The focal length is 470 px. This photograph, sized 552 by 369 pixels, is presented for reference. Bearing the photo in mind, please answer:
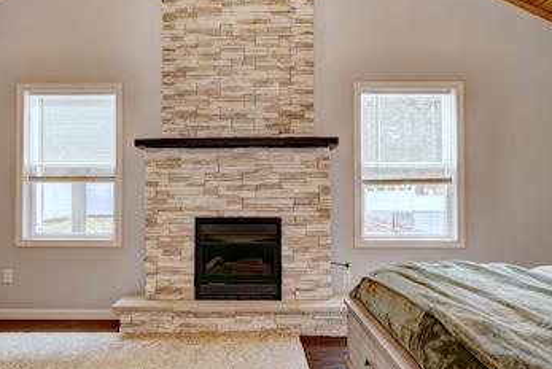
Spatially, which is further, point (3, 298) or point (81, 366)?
point (3, 298)

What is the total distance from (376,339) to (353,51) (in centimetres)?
296

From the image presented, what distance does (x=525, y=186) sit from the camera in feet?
14.7

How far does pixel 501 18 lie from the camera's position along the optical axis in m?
4.48

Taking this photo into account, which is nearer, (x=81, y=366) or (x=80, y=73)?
(x=81, y=366)

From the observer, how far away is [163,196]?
13.5 ft

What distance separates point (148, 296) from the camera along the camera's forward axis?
4.03m

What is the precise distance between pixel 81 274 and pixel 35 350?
94cm

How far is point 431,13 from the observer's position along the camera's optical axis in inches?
175

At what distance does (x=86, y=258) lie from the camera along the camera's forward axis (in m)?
4.26

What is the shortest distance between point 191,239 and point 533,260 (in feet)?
10.3

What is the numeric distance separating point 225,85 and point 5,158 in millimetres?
2149

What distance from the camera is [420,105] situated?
4509 millimetres

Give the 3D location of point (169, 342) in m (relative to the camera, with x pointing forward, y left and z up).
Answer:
(3.62, 0.83, -1.22)

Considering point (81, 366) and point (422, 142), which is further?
point (422, 142)

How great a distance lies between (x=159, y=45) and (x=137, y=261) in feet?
6.59

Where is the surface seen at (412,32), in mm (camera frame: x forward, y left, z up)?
(4435, -1254, 1410)

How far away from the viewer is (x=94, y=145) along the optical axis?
4323 millimetres

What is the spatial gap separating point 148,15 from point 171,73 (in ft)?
2.00

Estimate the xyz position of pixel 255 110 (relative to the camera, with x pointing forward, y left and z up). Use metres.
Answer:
(4.25, 0.20, 0.67)

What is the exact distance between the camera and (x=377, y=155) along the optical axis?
447 cm
